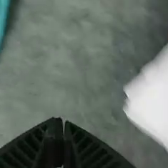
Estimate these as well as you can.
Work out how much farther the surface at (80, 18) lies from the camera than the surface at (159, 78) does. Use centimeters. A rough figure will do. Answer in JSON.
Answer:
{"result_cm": 4}
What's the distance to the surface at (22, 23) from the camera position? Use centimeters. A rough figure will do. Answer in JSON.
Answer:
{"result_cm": 25}
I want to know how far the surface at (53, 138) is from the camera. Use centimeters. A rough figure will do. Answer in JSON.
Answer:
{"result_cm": 12}
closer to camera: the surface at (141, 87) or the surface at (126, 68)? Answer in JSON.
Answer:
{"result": "surface at (141, 87)"}
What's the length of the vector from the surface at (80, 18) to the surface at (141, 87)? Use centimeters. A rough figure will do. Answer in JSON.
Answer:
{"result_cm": 8}
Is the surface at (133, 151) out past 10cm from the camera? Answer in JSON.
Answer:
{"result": true}
